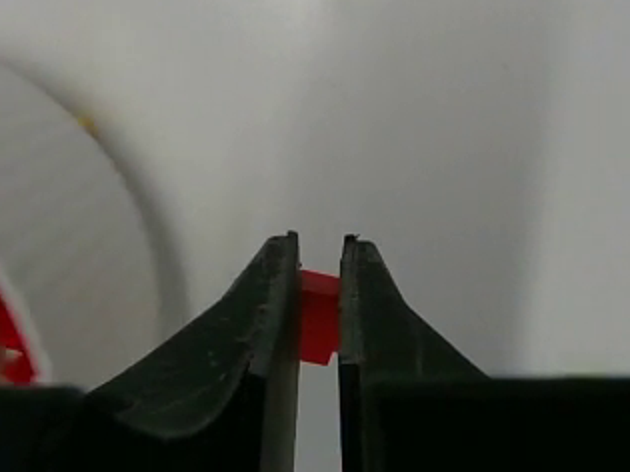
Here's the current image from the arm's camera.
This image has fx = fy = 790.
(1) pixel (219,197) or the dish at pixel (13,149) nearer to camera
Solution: dish at pixel (13,149)
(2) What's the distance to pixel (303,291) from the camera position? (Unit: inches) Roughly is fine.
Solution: 6
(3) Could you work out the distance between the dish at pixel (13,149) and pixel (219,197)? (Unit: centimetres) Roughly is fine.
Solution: 7
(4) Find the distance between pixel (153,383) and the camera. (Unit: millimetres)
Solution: 83
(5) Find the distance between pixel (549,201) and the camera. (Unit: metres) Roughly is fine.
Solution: 0.22
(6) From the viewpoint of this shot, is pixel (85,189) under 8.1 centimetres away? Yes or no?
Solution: no
